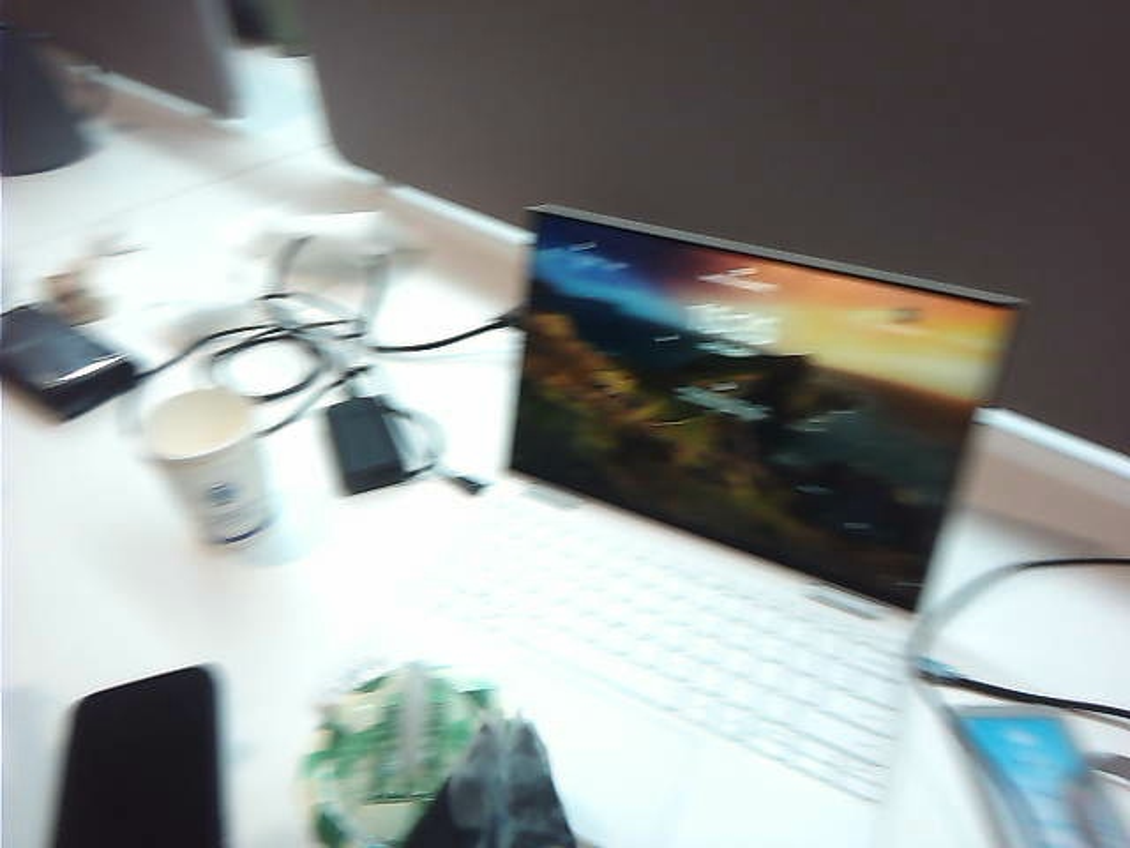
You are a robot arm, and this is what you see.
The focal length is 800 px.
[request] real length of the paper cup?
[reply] Around 10.3 centimeters
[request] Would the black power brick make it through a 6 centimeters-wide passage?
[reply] Yep
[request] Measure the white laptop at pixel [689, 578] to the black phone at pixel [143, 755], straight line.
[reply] Around 32.1 centimeters
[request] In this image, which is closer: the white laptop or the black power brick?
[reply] The white laptop
